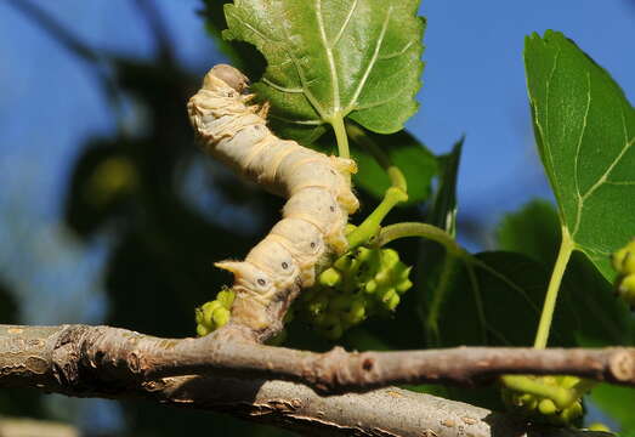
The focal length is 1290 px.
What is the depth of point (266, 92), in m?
0.297
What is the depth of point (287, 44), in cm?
29.4
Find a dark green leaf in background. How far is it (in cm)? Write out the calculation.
Position in the image: (583, 145)
Endpoints: (554, 33), (612, 276)
Span in the image = sqrt((612 - 554)^2 + (276 - 33)^2) = 250 px
True span: about 5.5 cm
Depth = focal length * true span / span in the image = 1290 * 5.5 / 250 = 28.4 cm
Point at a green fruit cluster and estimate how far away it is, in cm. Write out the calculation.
Position in the image: (355, 290)
Endpoints: (302, 319), (403, 264)
Span in the image = sqrt((403 - 302)^2 + (319 - 264)^2) = 115 px
True span: about 2.4 cm
Depth = focal length * true span / span in the image = 1290 * 2.4 / 115 = 26.9 cm
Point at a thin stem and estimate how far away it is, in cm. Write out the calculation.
Position in the image: (554, 289)
Endpoints: (538, 347), (566, 228)
Span in the image = sqrt((566 - 538)^2 + (347 - 228)^2) = 122 px
True span: about 2.5 cm
Depth = focal length * true span / span in the image = 1290 * 2.5 / 122 = 26.4 cm
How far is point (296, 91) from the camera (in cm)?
29.7
